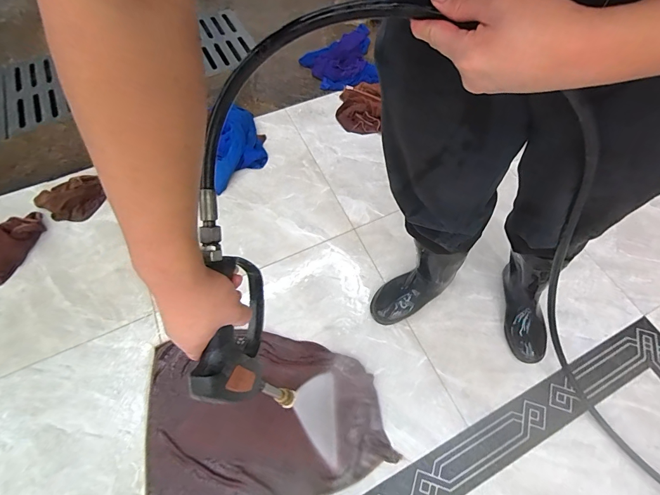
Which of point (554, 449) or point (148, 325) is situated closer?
point (554, 449)

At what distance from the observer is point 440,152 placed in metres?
0.483

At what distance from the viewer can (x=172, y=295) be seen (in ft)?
1.093

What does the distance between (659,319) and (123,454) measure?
135.7cm

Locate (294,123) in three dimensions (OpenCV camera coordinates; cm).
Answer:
(-12.5, -45.8, 131.0)

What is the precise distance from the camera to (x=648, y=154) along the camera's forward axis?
1.248 feet

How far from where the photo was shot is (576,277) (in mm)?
988

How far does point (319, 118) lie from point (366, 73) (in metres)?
0.298

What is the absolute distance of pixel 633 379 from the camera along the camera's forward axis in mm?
878

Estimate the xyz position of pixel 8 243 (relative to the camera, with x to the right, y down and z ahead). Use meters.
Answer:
(-0.866, -0.019, 1.053)

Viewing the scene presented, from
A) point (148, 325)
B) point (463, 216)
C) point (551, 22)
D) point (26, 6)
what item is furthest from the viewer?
point (26, 6)

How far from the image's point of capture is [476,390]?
0.881 meters

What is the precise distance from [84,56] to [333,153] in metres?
1.059

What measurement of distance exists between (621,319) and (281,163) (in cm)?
110.4

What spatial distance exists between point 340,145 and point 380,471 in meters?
0.961

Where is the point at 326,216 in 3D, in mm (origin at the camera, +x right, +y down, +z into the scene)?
(-5, -101, 1133)

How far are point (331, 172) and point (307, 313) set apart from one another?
19.15 inches

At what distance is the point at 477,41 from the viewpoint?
24.2cm

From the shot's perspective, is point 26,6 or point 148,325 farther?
point 26,6

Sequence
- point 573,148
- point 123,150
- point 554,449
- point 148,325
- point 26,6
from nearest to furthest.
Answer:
point 123,150 < point 573,148 < point 554,449 < point 148,325 < point 26,6

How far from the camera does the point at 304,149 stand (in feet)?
4.160

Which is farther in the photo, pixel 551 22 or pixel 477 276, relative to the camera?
pixel 477 276

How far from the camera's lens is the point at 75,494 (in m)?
0.838
